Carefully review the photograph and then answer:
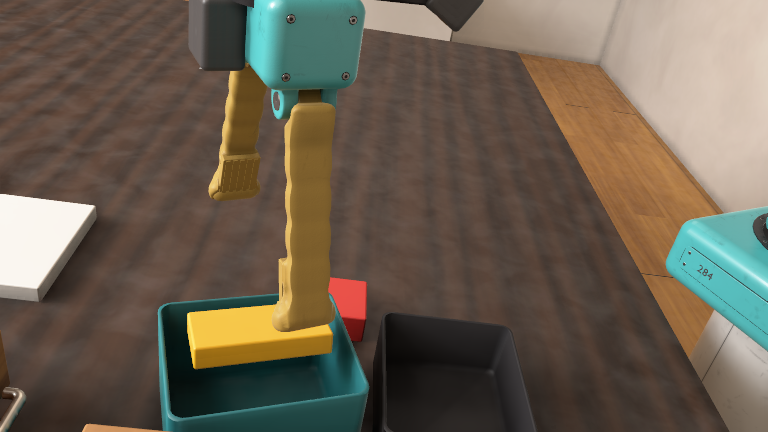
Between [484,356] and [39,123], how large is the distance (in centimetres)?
69.0

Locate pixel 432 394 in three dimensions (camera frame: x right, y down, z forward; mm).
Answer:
(44, 161, 606)

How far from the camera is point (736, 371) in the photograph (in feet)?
2.65

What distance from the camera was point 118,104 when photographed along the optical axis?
1.01 metres

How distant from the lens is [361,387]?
1.620ft

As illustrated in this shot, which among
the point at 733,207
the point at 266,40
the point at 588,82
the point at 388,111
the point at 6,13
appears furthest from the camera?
the point at 588,82

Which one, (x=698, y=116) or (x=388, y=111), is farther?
(x=698, y=116)

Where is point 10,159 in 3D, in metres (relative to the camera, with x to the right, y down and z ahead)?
(-0.464, -0.070, 0.835)

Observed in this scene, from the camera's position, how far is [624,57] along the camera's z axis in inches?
152.97

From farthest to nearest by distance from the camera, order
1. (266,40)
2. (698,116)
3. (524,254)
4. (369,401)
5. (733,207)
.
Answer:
(698,116) → (733,207) → (524,254) → (369,401) → (266,40)

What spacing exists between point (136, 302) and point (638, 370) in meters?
0.51

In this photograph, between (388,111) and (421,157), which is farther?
(388,111)

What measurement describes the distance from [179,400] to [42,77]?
0.72 meters

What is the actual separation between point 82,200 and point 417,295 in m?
0.41

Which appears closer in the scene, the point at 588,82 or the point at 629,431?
the point at 629,431

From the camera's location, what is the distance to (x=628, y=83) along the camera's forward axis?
12.421 ft

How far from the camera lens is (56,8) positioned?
1.33 meters

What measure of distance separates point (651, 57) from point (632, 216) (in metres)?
1.36

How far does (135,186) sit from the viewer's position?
827mm

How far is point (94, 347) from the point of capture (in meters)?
0.59

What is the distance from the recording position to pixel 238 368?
585 mm

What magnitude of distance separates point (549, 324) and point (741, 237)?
9.59 inches

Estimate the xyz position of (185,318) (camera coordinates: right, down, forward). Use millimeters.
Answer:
(-159, 82, 537)
